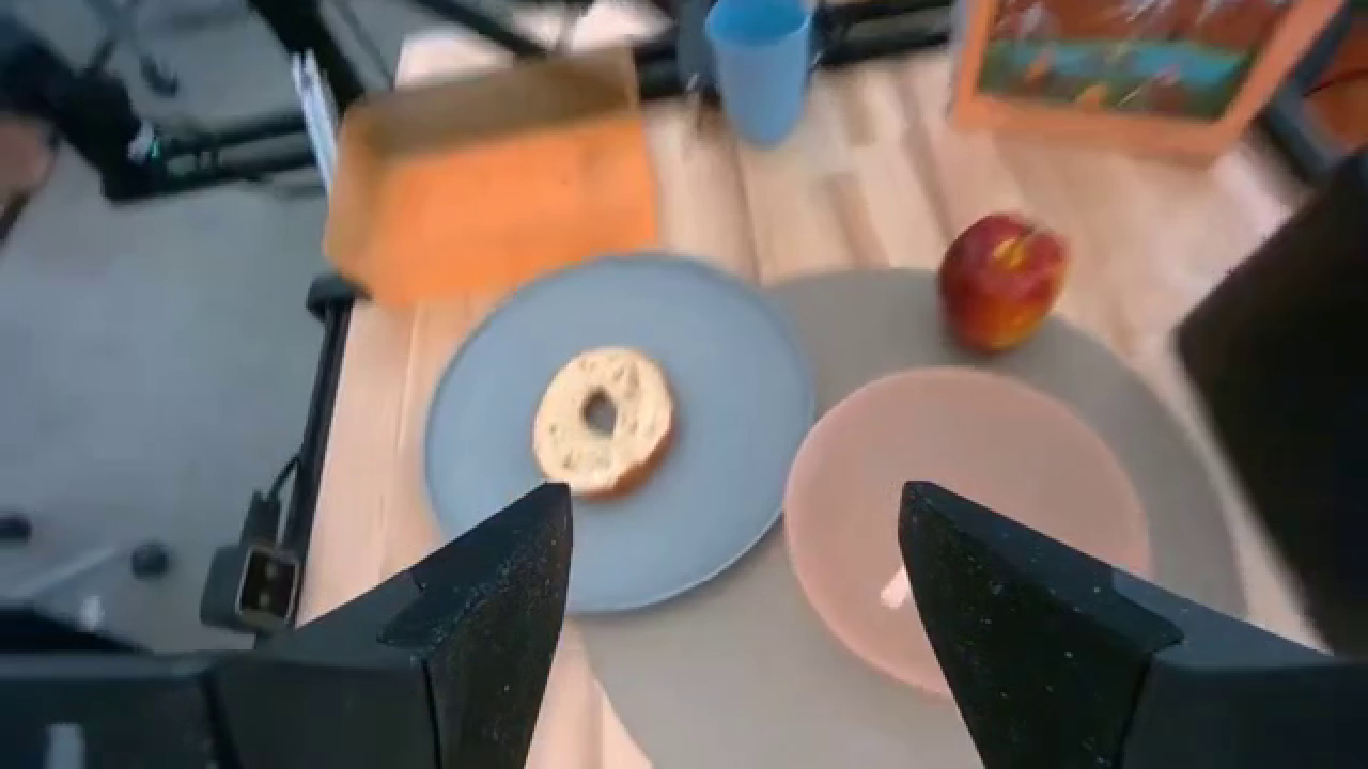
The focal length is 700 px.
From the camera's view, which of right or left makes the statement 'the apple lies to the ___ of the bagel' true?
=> right
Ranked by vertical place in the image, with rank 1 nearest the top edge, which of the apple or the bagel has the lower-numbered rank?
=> the apple
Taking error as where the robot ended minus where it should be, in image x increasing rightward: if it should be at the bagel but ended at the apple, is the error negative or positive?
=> positive
